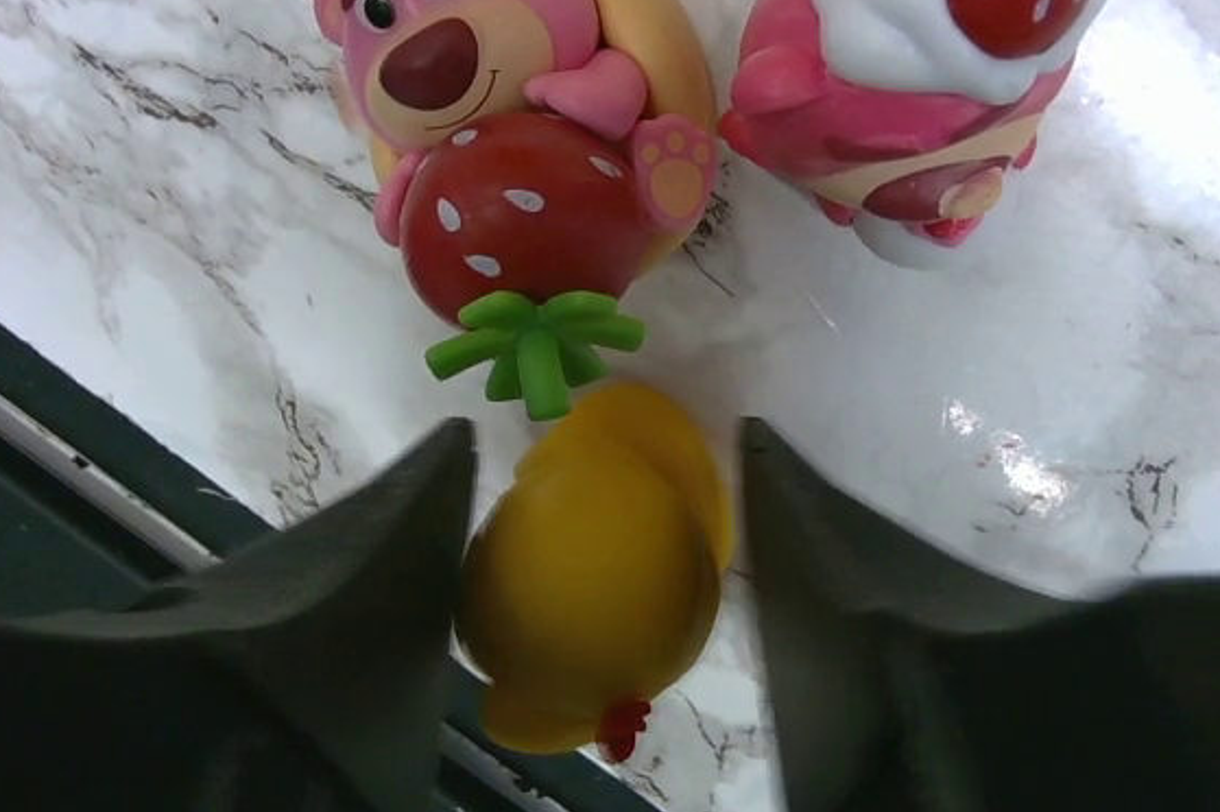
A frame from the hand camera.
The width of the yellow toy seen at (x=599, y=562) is 36 mm.
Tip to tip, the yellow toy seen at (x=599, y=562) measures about 61 mm.
